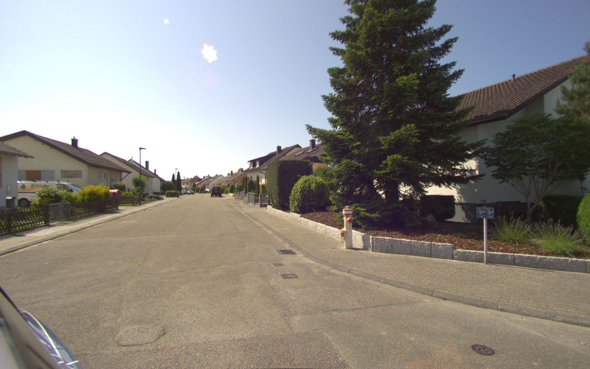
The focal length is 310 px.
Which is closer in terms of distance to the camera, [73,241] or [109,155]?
[73,241]

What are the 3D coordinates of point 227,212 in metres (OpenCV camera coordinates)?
(-4.37, 1.94, 21.37)

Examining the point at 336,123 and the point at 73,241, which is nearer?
the point at 73,241

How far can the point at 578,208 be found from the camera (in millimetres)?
8499

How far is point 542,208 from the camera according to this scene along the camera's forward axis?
10.3 m

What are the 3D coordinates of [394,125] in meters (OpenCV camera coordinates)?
(3.50, -1.89, 10.32)

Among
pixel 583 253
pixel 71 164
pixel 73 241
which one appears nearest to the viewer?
pixel 583 253

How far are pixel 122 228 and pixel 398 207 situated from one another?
10351 millimetres

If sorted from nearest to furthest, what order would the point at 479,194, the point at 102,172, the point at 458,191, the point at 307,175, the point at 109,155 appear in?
the point at 479,194
the point at 458,191
the point at 307,175
the point at 102,172
the point at 109,155

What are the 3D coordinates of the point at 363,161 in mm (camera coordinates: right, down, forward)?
(2440, -696, 10231)

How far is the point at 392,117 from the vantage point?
1038 centimetres

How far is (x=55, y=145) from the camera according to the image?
2941 cm

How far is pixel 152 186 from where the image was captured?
206 feet

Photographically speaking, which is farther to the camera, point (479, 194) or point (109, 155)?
point (109, 155)

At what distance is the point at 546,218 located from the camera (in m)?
10.2

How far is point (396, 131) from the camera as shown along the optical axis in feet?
33.1

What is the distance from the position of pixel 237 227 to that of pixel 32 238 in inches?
259

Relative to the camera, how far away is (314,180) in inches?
591

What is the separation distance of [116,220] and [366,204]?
13279mm

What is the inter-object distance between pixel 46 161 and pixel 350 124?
30.1 meters

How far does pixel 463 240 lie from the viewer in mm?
7194

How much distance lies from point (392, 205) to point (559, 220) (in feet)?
18.9

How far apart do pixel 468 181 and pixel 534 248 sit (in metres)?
3.78
